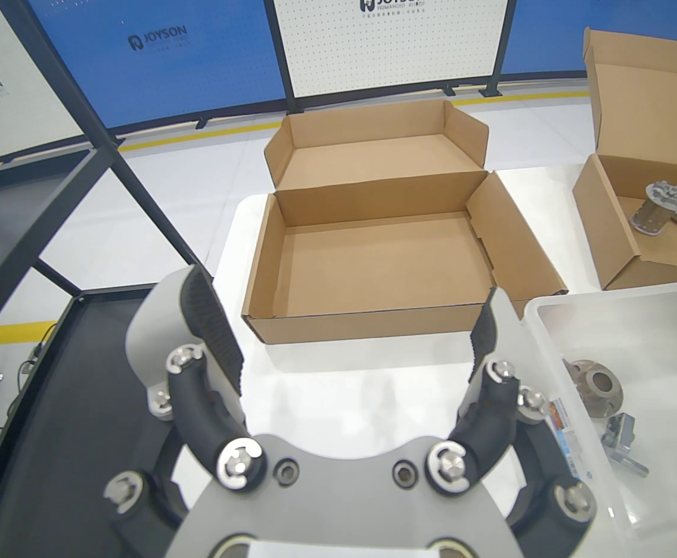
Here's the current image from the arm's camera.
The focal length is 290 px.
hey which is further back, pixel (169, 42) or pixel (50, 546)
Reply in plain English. Pixel (169, 42) is further.
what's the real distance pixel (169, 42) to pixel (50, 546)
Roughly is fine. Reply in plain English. My estimate is 2181 mm.
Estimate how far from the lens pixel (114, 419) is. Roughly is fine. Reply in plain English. 484 mm, roughly.
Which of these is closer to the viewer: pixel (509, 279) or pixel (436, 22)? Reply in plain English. Pretty sure it's pixel (509, 279).
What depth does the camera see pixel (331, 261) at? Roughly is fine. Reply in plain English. About 407 mm from the camera.
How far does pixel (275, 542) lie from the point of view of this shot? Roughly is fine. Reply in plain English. The depth is 54 mm.
